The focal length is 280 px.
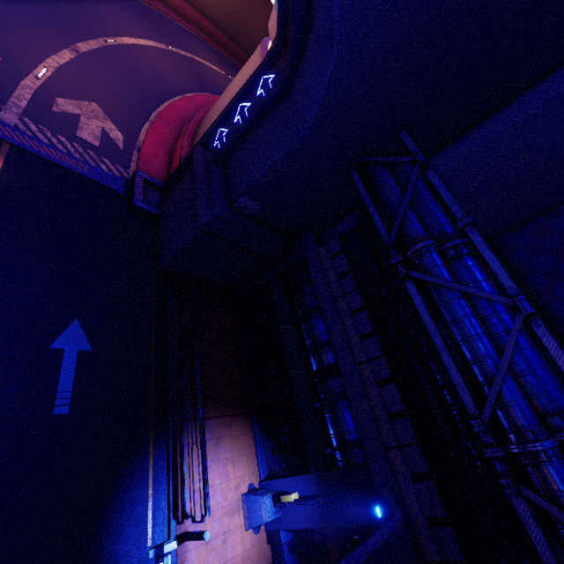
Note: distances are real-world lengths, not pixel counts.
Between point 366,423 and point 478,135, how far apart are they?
34.6 feet

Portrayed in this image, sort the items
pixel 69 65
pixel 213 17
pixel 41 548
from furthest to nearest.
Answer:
pixel 213 17 → pixel 69 65 → pixel 41 548

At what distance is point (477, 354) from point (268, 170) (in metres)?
8.16

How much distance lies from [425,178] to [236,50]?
4164cm

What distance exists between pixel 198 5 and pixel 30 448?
43.8m

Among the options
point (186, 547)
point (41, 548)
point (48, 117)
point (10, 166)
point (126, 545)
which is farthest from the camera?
point (48, 117)

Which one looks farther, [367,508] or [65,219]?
[65,219]

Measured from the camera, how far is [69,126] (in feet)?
42.3

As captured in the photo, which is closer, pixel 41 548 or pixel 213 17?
pixel 41 548

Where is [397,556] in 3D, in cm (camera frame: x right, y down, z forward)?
(267, 637, 654)

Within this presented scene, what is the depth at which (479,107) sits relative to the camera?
30.9 ft

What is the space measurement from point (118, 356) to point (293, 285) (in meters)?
7.29

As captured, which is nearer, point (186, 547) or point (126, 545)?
point (126, 545)

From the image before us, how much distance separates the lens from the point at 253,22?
37.3m

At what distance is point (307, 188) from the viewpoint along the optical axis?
10.9m

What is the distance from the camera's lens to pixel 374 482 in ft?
27.6

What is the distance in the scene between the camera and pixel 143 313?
36.7ft

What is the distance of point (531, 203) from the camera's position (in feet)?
33.1

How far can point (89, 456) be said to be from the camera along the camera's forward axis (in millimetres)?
7938

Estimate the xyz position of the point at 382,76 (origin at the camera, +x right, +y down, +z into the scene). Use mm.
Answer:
(2807, -5775, 7914)

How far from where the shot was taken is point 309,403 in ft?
35.9

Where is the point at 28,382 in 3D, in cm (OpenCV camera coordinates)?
(-695, 274, 773)

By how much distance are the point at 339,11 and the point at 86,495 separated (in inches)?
537
